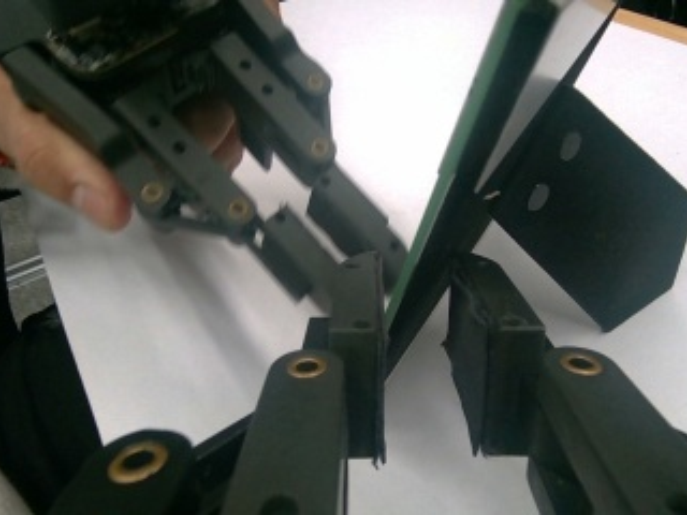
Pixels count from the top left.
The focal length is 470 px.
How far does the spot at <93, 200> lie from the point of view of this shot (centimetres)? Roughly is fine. 14
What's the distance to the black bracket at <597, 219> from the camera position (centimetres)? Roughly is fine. 17
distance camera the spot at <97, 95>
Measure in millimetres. 141
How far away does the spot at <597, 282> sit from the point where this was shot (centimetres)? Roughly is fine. 18
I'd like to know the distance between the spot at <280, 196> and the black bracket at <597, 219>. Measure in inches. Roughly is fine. 7
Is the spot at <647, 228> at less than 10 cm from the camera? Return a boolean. false
